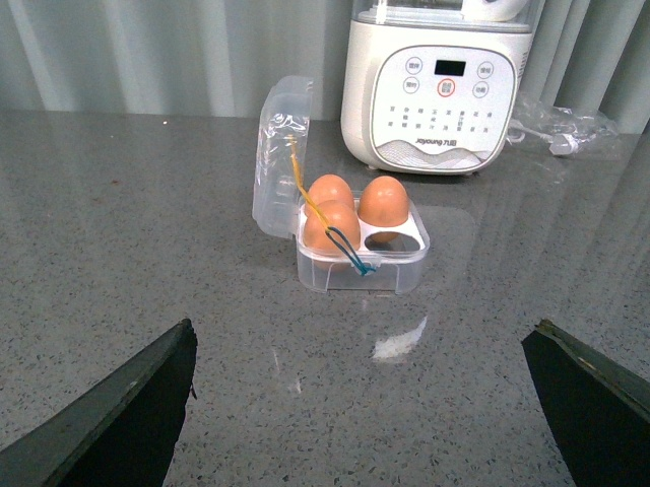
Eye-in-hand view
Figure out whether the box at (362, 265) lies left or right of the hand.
right

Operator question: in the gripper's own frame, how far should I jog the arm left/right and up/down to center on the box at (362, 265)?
right: 0.018 meters / down: 0.084 meters

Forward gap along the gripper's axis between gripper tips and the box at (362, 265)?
0.165 meters

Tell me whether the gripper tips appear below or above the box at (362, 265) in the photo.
below

